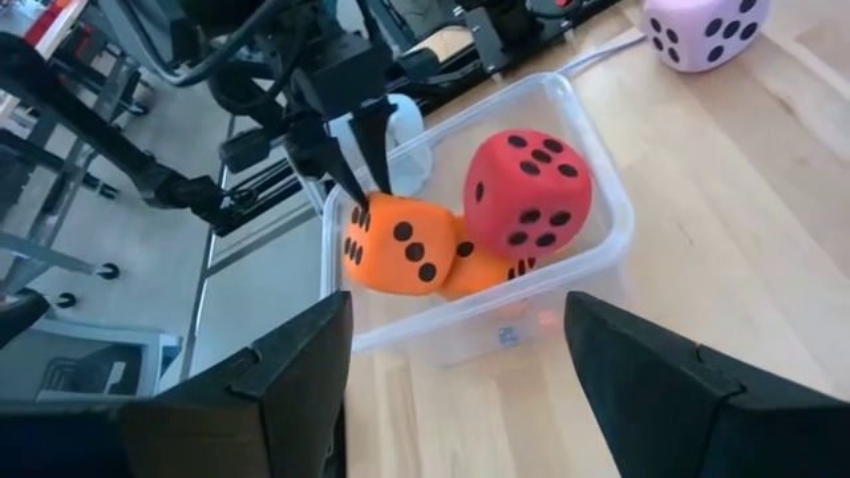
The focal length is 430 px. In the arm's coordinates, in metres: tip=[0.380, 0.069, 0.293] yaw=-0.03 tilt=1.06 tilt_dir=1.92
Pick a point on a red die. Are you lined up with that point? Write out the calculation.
Red die: at (529, 181)
Going straight down, the gripper lands at: (660, 454)
Error right in the picture: about -0.018 m
Error up in the picture: about 0.154 m
Picture right, in the arm's axes = (cos(yaw), sin(yaw)) = (cos(-0.03), sin(-0.03)) = (1.000, -0.030)
Picture up, in the arm's axes = (-sin(yaw), cos(yaw)) = (0.030, 1.000)
Move = error right * picture right + error up * picture up = -0.018 * (1.000, -0.030) + 0.154 * (0.030, 1.000) = (-0.013, 0.155) m
New position = tip + move = (0.380, 0.069) + (-0.013, 0.155) = (0.367, 0.224) m
Length of the move = sqrt((-0.013)^2 + 0.155^2) = 0.156 m
Lined up (within 0.02 m)? 0.156 >= 0.02, so no
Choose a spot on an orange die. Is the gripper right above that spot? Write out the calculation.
Orange die: at (400, 243)
Going straight down, the gripper lands at: (660, 454)
Error right in the picture: about -0.140 m
Error up in the picture: about 0.156 m
Picture right, in the arm's axes = (cos(yaw), sin(yaw)) = (cos(-0.03), sin(-0.03)) = (1.000, -0.030)
Picture up, in the arm's axes = (-sin(yaw), cos(yaw)) = (0.030, 1.000)
Move = error right * picture right + error up * picture up = -0.140 * (1.000, -0.030) + 0.156 * (0.030, 1.000) = (-0.135, 0.160) m
New position = tip + move = (0.380, 0.069) + (-0.135, 0.160) = (0.245, 0.229) m
Length of the move = sqrt((-0.135)^2 + 0.160^2) = 0.209 m
Lined up (within 0.02 m)? 0.209 >= 0.02, so no
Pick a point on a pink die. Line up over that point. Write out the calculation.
Pink die: at (700, 31)
Going straight down, the gripper lands at: (660, 454)
Error right in the picture: about 0.139 m
Error up in the picture: about 0.344 m
Picture right, in the arm's axes = (cos(yaw), sin(yaw)) = (cos(-0.03), sin(-0.03)) = (1.000, -0.030)
Picture up, in the arm's axes = (-sin(yaw), cos(yaw)) = (0.030, 1.000)
Move = error right * picture right + error up * picture up = 0.139 * (1.000, -0.030) + 0.344 * (0.030, 1.000) = (0.149, 0.340) m
New position = tip + move = (0.380, 0.069) + (0.149, 0.340) = (0.529, 0.409) m
Length of the move = sqrt(0.149^2 + 0.340^2) = 0.371 m
Lined up before moving (within 0.02 m)? 0.371 >= 0.02, so no
